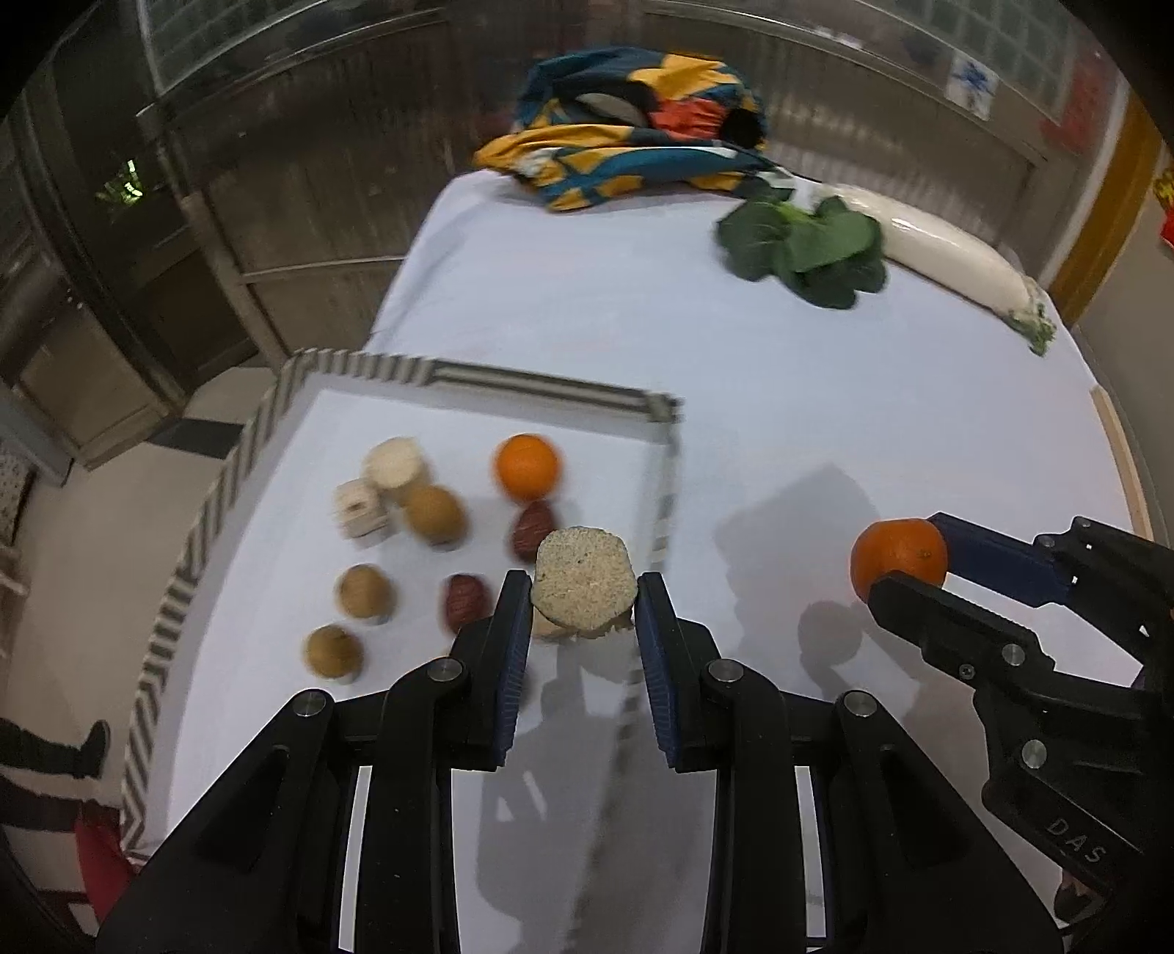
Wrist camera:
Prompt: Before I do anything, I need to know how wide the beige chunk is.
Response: 27mm

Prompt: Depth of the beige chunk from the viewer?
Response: 115mm

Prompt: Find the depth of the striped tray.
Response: 237mm

